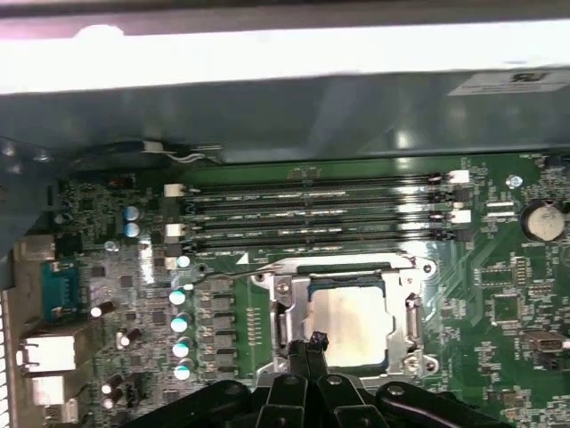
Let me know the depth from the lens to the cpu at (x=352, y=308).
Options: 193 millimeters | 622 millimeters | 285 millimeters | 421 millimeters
193 millimeters
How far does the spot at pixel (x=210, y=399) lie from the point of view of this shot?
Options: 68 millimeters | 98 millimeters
98 millimeters
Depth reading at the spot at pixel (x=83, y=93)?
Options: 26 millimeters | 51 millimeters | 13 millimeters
51 millimeters
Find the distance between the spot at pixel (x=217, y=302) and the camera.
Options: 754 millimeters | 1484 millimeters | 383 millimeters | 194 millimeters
194 millimeters
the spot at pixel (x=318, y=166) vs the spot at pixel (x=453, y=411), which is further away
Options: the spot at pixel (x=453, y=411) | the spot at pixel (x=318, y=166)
the spot at pixel (x=318, y=166)
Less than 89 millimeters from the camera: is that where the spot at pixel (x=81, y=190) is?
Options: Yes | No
No
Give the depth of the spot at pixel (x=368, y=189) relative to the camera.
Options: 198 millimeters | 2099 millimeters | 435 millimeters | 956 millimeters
198 millimeters
